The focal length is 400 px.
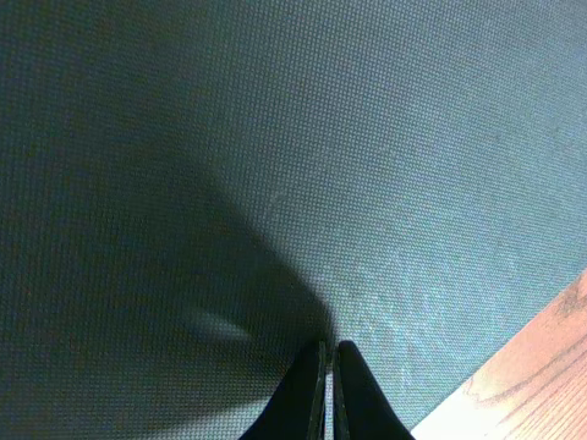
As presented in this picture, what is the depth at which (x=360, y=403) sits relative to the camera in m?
0.062

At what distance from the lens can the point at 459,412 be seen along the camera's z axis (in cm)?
23.4

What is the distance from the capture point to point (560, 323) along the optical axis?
0.246 m

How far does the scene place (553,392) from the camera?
0.841 ft

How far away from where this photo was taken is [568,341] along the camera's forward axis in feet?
0.826

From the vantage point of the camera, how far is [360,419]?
58mm

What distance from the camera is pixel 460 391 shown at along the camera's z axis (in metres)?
0.232

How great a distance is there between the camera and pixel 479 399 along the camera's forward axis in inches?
9.35
